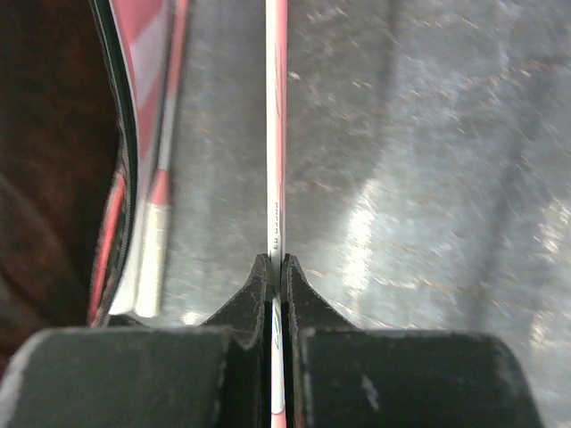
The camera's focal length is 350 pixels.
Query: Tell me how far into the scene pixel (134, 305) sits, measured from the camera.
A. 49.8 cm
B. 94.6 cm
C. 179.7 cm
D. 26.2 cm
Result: A
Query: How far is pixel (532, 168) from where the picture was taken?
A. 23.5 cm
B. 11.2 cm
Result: A
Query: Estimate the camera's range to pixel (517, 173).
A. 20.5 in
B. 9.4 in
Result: B
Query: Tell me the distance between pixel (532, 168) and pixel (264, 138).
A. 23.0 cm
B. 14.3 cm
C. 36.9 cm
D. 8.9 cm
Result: A
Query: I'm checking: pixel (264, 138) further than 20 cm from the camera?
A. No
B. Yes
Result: B
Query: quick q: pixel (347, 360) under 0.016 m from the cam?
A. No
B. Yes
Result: A
